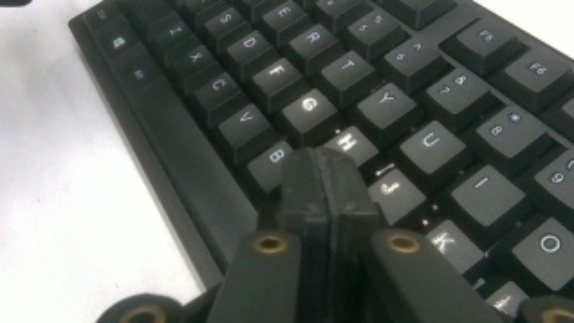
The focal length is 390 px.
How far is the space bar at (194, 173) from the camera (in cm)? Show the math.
Real size ≈ 1.6 cm
Edges: (173, 186), (218, 160)
Size in the image = √((218 − 173)² + (186 − 160)²) = 52 px
Distance from the camera = focal length × real size ÷ size in the image = 390 × 1.6 ÷ 52 = 12.0 cm
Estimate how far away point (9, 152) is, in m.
0.166
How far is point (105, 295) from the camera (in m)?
0.126
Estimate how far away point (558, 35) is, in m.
0.149
